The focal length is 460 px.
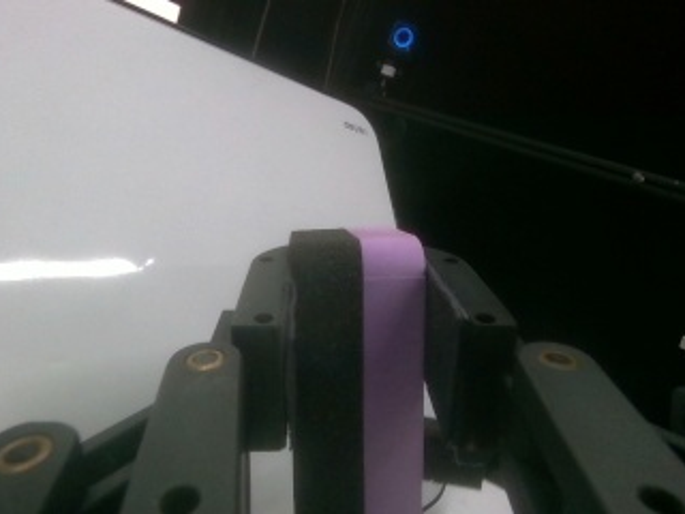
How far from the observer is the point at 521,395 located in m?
0.07

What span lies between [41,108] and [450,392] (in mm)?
188

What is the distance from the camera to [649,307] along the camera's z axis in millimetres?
825

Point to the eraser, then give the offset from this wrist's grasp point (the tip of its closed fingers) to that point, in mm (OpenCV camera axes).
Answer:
[356,363], offset (0, 15, -18)

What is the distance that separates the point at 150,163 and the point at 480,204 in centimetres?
86.9

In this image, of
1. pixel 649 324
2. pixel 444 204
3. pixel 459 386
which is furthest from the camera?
pixel 444 204

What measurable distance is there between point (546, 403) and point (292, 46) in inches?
45.09

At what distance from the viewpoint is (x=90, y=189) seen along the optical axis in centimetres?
18.3

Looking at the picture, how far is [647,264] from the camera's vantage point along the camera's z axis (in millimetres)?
823

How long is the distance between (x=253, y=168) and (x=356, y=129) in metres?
0.13

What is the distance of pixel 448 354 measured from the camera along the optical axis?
0.270ft

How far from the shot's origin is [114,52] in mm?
209

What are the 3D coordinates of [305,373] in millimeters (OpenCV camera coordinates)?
(-8, 24, 93)

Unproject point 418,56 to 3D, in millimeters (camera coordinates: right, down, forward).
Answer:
(170, -452, 1058)

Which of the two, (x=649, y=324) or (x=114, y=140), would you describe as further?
(x=649, y=324)

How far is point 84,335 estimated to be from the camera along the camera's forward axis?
0.17 meters

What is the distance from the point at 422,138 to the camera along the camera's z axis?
105.8cm

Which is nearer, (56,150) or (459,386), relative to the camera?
(459,386)
